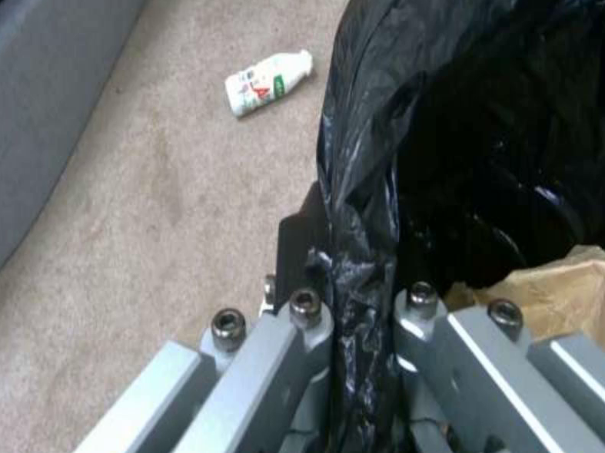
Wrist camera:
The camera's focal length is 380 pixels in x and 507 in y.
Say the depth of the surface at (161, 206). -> Somewhere near 565 mm.
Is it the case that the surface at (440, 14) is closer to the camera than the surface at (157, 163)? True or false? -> True
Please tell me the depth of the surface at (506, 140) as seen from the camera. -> The camera is 220 mm from the surface at (506, 140).
